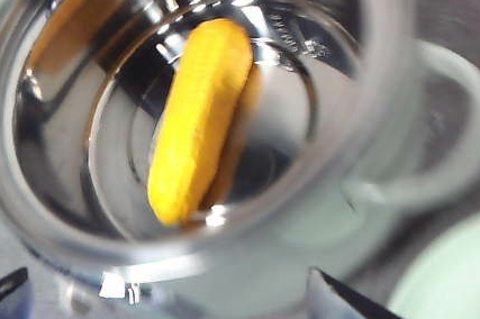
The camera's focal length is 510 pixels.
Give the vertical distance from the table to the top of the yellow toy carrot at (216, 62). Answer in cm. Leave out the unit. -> 8.8
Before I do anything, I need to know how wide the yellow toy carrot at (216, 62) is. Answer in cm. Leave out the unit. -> 4.1
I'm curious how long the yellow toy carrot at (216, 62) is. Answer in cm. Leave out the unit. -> 13.2
